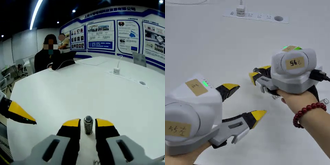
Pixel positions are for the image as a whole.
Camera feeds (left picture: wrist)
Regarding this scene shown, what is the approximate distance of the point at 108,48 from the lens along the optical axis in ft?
6.892

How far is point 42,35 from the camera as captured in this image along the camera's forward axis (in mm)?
3200

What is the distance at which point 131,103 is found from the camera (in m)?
0.190

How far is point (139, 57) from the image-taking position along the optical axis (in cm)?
98.0

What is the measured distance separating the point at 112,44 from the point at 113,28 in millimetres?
526

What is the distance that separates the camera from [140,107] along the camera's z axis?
16.6cm

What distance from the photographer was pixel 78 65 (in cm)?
62.8

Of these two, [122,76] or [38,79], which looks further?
[38,79]

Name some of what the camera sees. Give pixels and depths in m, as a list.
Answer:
- spring [87, 124]: 0.104 m

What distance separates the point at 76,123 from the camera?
0.272 ft

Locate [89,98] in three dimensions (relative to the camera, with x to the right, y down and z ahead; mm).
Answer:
(24, 53, 234)

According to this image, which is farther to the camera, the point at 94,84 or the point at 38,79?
the point at 38,79

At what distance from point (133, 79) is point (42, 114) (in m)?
0.455

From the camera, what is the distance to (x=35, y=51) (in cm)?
332.7

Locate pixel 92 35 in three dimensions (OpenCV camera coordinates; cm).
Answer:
(33.1, -178.3, 228.5)

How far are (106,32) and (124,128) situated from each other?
2529mm

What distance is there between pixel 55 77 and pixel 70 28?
379.8 centimetres

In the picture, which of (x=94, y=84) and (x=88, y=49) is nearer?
(x=94, y=84)
